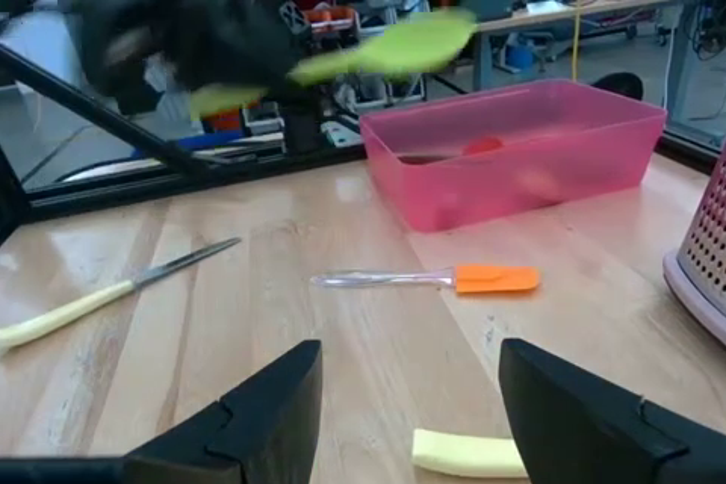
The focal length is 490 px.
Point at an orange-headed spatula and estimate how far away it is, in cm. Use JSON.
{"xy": [472, 279], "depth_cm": 35.8}
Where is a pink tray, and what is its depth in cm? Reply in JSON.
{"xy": [577, 133], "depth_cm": 41.4}
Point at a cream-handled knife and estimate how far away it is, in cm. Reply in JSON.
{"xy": [15, 335], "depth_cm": 35.7}
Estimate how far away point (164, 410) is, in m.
0.291
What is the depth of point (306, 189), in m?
0.544
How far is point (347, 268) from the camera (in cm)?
39.8
